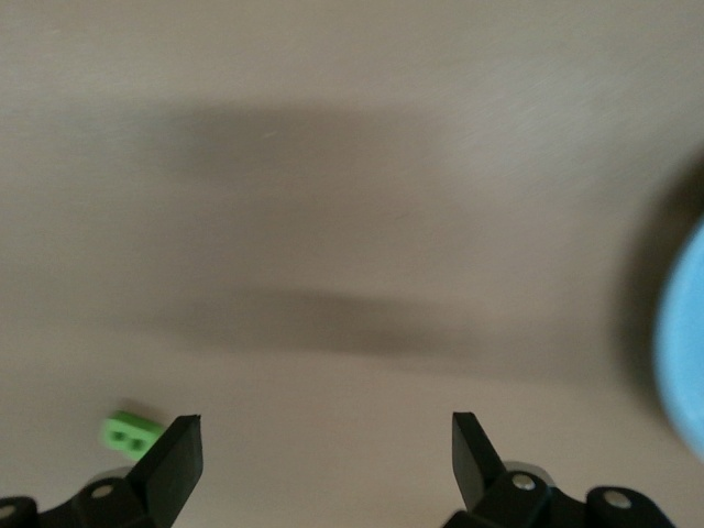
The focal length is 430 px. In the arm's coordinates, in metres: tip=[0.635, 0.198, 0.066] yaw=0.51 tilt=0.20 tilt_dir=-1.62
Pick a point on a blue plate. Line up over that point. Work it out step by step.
Blue plate: at (680, 318)
Spot straight below the gripper: (346, 341)
Gap right in the picture ≈ 0.156 m
Gap up in the picture ≈ 0.024 m
Picture right, in the arm's axes = (cos(yaw), sin(yaw)) = (cos(0.51), sin(0.51)) = (0.873, 0.488)
Picture up, in the arm's axes = (-sin(yaw), cos(yaw)) = (-0.488, 0.873)
Move = gap right * picture right + gap up * picture up = 0.156 * (0.873, 0.488) + 0.024 * (-0.488, 0.873) = (0.124, 0.097) m
New position = tip + move = (0.635, 0.198) + (0.124, 0.097) = (0.759, 0.295) m
Distance to move = sqrt(0.124^2 + 0.097^2) = 0.157 m
Lined up to begin with (within 0.02 m)? 0.157 >= 0.02, so no
